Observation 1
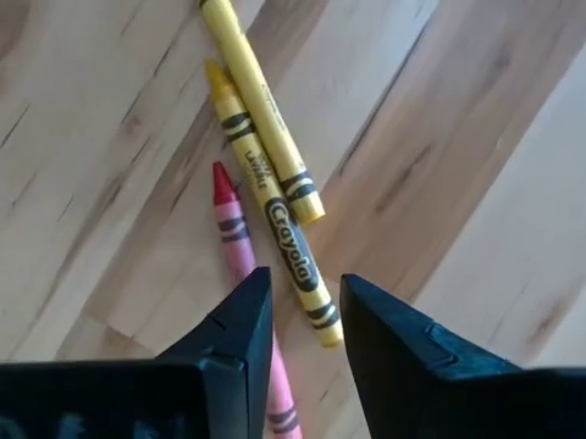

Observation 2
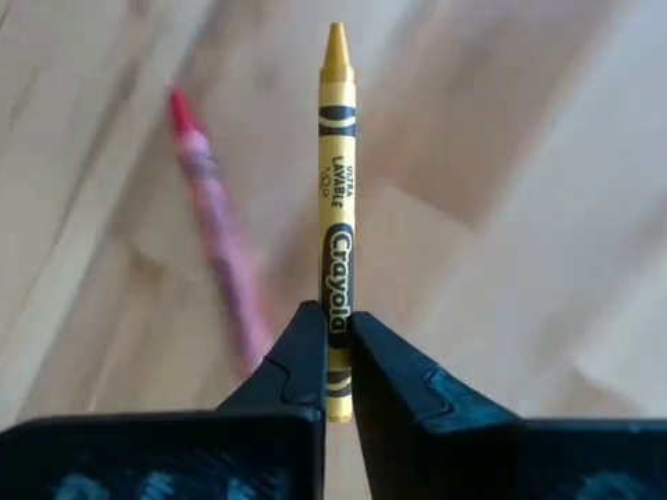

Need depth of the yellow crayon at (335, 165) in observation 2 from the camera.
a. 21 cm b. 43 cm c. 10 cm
c. 10 cm
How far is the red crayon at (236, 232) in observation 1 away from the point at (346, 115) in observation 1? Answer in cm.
5 cm.
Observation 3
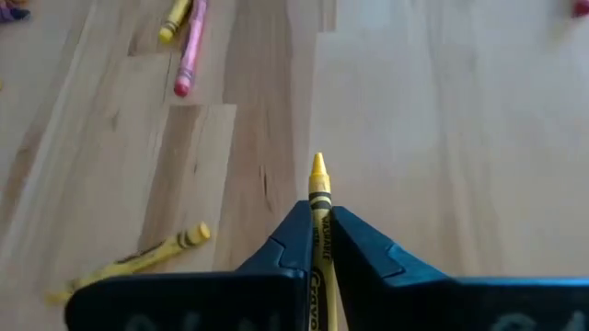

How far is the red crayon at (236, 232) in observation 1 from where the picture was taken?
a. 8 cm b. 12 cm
b. 12 cm
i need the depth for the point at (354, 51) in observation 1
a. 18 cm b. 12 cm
b. 12 cm
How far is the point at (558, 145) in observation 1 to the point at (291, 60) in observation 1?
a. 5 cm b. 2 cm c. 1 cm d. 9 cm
d. 9 cm
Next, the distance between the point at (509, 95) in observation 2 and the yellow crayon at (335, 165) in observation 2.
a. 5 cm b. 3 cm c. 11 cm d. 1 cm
a. 5 cm
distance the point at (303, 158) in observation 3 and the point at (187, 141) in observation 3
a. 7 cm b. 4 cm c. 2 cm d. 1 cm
a. 7 cm
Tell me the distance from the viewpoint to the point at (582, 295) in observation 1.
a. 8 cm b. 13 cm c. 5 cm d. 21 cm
b. 13 cm
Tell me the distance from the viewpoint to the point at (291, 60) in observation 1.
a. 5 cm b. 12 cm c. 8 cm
b. 12 cm
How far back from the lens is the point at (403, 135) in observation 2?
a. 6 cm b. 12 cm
b. 12 cm
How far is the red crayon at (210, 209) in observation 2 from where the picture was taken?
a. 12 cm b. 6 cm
a. 12 cm
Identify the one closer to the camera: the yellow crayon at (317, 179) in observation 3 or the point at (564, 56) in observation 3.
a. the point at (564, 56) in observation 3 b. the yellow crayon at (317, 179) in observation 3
b. the yellow crayon at (317, 179) in observation 3
